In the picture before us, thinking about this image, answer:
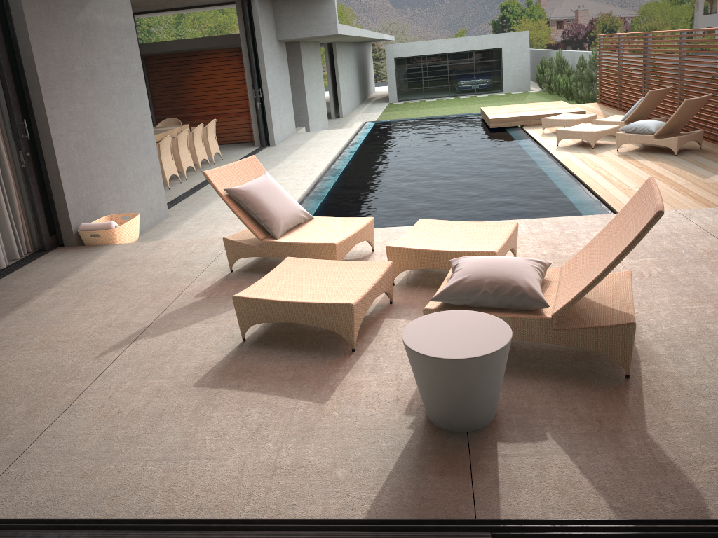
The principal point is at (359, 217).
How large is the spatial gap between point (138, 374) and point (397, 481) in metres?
1.74

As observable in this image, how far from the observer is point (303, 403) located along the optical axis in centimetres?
299

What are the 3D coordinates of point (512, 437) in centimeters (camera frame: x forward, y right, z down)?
(259, 64, 92)

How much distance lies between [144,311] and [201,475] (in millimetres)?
2031

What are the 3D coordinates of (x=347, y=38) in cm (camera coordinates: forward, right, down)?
(2109, -39, -607)

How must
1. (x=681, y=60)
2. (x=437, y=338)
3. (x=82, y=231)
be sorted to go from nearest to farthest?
(x=437, y=338)
(x=82, y=231)
(x=681, y=60)

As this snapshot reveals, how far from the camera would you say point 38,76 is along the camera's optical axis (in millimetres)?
5777

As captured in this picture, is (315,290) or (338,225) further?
(338,225)

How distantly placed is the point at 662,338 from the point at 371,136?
11.3m

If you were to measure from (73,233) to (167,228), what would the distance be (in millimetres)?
1671

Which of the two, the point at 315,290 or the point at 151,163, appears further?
the point at 151,163

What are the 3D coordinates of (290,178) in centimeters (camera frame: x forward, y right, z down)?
(1022, -113, -64)

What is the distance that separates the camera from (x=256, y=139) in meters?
14.2

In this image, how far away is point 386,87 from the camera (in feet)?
141

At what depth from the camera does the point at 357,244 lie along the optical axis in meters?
5.36

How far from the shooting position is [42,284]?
512cm

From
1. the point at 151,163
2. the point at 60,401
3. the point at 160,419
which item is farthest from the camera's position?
the point at 151,163

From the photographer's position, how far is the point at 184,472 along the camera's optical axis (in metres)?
2.57

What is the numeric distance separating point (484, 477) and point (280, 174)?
8696 millimetres

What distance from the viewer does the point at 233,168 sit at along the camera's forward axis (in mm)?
5115

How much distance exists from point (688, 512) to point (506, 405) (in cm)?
86

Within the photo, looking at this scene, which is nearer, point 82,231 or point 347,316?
point 347,316

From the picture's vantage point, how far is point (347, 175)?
10.0 meters
